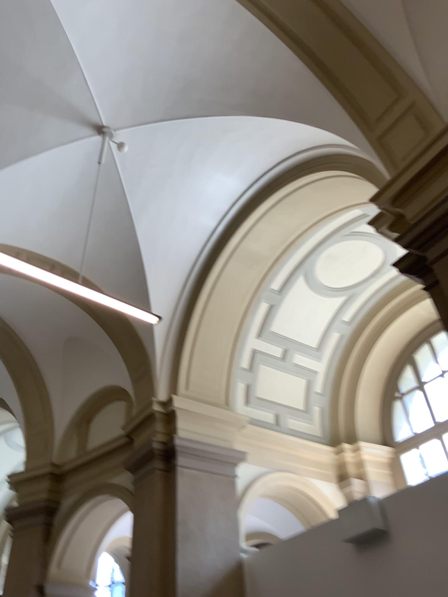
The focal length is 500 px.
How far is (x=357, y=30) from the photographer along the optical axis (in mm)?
4086

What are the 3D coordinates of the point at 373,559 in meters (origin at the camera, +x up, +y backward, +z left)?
(-2.17, -4.10, -1.23)

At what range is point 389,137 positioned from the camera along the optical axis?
3.98m

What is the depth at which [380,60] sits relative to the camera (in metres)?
4.02

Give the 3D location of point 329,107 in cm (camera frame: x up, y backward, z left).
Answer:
(169, -440, -93)

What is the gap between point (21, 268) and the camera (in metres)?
3.76

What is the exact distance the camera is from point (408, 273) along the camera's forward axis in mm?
3691

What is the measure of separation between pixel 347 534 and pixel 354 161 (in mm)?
3291

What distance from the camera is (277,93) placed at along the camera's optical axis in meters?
4.68

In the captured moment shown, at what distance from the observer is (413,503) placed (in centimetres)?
401

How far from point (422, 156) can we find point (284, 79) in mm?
1684

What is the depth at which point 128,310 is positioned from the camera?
4160 mm

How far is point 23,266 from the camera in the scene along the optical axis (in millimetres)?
3789

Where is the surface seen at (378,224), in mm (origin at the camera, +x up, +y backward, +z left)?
(570, -3857, -1192)
